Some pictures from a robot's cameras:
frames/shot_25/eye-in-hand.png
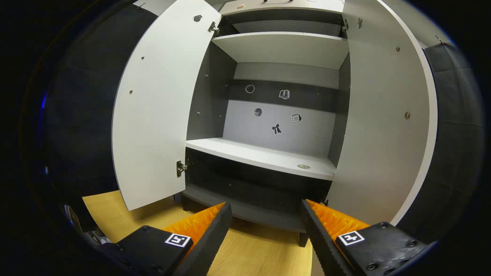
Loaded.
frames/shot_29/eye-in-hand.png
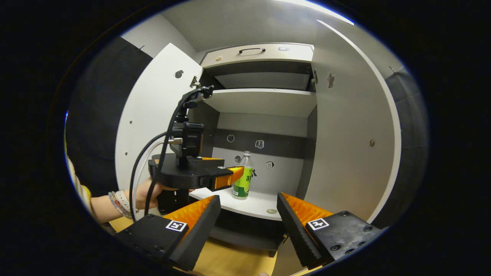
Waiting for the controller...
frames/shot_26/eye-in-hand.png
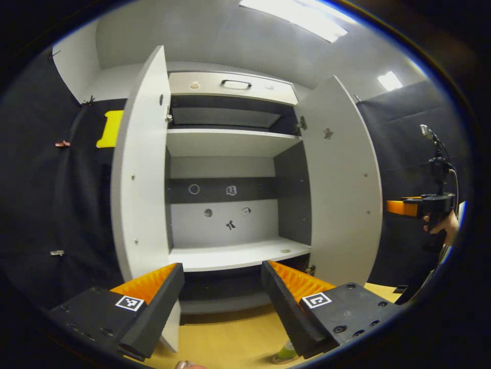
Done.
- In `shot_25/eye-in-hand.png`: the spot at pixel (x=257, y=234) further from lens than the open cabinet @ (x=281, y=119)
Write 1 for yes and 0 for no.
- 0
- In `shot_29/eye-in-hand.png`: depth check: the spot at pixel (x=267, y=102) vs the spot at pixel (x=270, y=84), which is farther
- Depth comparison of the spot at pixel (x=267, y=102) and the spot at pixel (x=270, y=84): the farther is the spot at pixel (x=270, y=84).
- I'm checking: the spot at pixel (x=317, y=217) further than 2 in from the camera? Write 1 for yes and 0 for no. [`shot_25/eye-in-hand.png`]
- 1
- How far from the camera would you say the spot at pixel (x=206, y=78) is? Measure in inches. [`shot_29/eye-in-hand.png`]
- The distance from the camera to the spot at pixel (x=206, y=78) is 20.2 in.
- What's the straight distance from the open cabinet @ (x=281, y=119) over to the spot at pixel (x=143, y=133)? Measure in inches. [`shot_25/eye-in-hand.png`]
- As the crow flies, the open cabinet @ (x=281, y=119) to the spot at pixel (x=143, y=133) is 19.8 in.
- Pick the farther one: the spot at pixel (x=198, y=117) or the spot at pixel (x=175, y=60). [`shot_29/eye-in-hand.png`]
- From the camera's viewpoint, the farther of the spot at pixel (x=198, y=117) and the spot at pixel (x=175, y=60) is the spot at pixel (x=198, y=117).
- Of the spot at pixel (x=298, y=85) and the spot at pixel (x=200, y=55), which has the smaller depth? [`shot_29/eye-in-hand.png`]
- Between the spot at pixel (x=298, y=85) and the spot at pixel (x=200, y=55), the one that comes first in depth is the spot at pixel (x=298, y=85).
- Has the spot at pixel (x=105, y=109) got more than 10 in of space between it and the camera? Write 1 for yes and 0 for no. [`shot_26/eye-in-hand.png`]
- 1
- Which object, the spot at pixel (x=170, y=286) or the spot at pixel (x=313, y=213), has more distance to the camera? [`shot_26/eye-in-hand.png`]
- Checking the spot at pixel (x=170, y=286) against the spot at pixel (x=313, y=213), the farther from the camera turns out to be the spot at pixel (x=313, y=213).
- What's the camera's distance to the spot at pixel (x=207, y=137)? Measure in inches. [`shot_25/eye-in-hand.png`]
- The spot at pixel (x=207, y=137) is at a depth of 23.7 in.
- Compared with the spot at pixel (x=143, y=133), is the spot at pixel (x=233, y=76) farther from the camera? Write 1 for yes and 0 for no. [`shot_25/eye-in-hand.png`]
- 1
